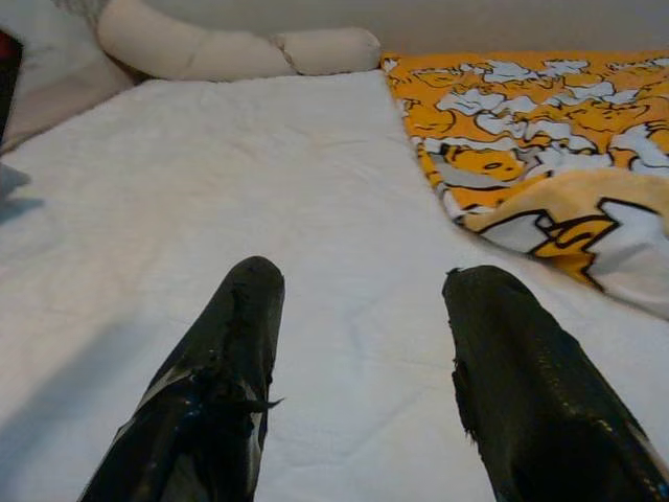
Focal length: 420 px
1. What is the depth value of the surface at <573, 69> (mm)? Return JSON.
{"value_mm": 1048}
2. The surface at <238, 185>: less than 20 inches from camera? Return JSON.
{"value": false}
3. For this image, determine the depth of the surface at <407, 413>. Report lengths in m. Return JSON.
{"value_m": 0.307}
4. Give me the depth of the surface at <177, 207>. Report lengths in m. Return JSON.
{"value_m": 0.562}
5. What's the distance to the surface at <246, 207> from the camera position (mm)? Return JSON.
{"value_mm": 558}
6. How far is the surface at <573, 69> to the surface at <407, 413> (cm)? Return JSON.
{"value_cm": 107.7}
